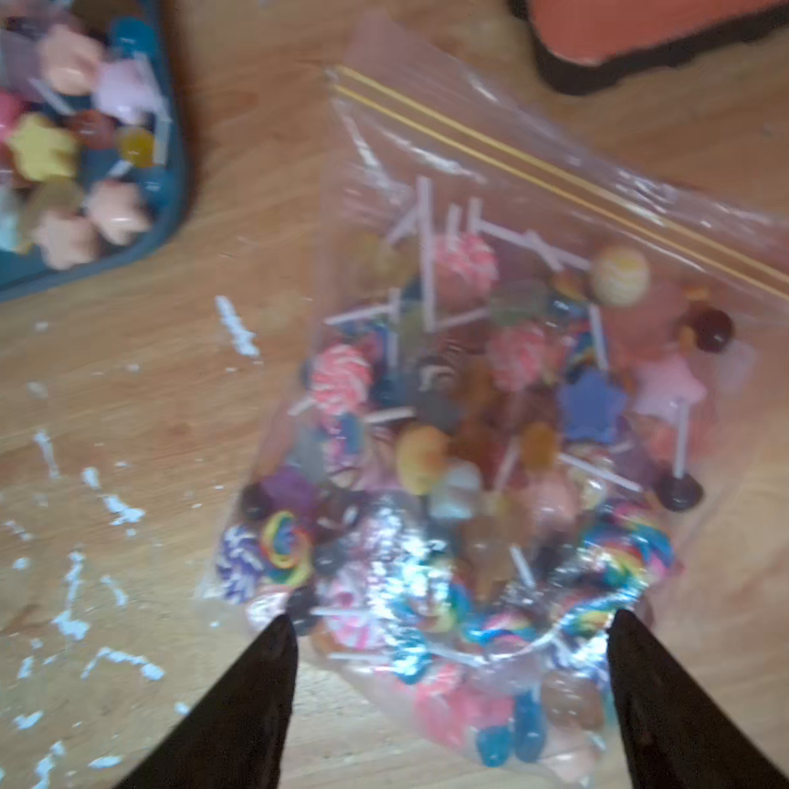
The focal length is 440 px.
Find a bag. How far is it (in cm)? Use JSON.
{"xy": [563, 321], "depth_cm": 16.5}
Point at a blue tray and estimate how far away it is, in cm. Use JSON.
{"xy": [19, 277], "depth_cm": 19.2}
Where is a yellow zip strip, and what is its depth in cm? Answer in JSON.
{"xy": [339, 89], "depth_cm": 18.2}
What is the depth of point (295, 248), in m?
0.184
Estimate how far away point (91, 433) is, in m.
0.194
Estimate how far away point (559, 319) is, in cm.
16.5
